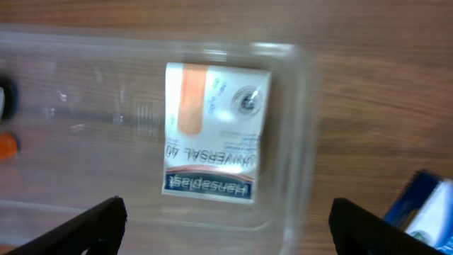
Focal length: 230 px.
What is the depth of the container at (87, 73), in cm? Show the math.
Actual size ≈ 31.0 cm
Opposite edges: (19, 137), (314, 151)
Size in the image = √((314 - 19)² + (151 - 137)²) = 295 px
Depth = focal length · actual size / size in the image = 230 · 31.0 / 295 = 24.2 cm
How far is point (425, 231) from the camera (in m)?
0.195
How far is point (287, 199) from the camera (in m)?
0.233
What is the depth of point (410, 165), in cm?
21.4
